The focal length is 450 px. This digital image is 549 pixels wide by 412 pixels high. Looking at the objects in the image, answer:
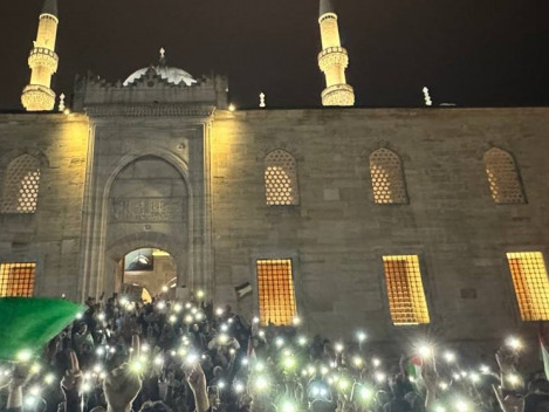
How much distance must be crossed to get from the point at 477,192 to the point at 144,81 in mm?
13355

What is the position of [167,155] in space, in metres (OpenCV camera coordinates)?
(-4.02, -1.91, 16.40)

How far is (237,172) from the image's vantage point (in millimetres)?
16785

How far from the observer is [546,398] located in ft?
12.5

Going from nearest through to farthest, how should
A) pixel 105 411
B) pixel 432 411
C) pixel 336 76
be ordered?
1. pixel 105 411
2. pixel 432 411
3. pixel 336 76

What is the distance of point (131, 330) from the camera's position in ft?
33.4

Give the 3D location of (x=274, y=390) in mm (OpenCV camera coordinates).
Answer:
(-21, 3091, 7520)

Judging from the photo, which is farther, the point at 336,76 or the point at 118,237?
the point at 336,76

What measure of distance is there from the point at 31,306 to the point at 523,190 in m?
17.7

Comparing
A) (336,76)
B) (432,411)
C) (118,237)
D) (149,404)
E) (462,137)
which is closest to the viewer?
(149,404)

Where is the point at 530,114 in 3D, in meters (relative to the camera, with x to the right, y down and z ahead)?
(10.06, -3.65, 19.12)

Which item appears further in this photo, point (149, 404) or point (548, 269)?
point (548, 269)

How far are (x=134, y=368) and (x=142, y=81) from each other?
49.8 feet

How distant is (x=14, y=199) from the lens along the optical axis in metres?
15.7

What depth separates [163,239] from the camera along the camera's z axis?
1552cm

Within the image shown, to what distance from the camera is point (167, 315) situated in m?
11.9

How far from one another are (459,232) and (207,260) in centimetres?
919

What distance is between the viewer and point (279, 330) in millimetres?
13692

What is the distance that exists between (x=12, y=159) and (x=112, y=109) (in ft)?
14.2

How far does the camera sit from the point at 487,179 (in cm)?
1812

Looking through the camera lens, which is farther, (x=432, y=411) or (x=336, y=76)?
(x=336, y=76)

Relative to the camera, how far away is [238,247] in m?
15.8

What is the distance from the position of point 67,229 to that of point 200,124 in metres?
6.28
